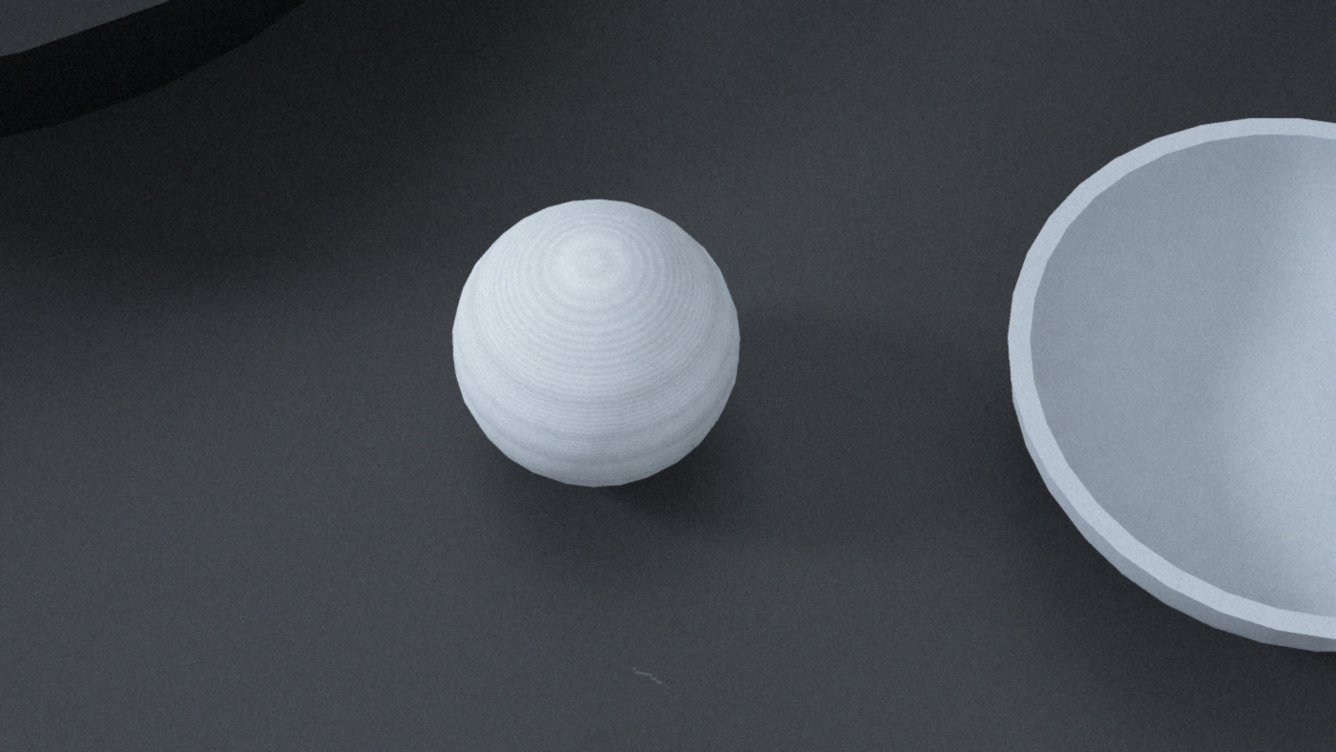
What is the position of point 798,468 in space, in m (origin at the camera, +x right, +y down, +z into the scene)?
(0.019, 0.013, 0.336)

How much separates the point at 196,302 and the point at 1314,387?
166mm

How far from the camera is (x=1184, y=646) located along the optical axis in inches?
12.62

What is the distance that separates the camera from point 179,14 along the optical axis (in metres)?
0.334

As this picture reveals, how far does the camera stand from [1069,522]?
0.331 metres

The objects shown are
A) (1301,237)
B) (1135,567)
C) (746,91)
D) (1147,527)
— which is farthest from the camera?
(746,91)

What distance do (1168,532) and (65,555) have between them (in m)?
0.155

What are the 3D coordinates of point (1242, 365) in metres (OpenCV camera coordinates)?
(0.084, -0.002, 0.340)

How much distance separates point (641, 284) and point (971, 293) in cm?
6.7

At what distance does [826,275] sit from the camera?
1.159 ft

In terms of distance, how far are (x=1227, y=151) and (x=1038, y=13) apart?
2.14 inches

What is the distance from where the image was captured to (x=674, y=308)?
30.7 centimetres

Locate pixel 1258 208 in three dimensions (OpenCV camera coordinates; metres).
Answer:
(0.087, -0.025, 0.344)

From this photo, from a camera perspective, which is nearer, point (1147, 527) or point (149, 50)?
point (1147, 527)

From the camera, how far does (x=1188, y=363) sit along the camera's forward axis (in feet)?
1.116

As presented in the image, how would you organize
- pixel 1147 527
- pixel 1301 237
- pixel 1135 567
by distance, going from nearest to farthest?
pixel 1135 567
pixel 1147 527
pixel 1301 237

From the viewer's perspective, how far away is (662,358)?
12.03 inches

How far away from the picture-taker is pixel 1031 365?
31.5 centimetres

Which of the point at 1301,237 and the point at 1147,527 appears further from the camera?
the point at 1301,237

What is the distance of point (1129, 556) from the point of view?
300 millimetres

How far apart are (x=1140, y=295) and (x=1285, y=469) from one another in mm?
33

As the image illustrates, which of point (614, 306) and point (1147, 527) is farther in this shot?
point (1147, 527)

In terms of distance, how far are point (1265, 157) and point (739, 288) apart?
0.080 m
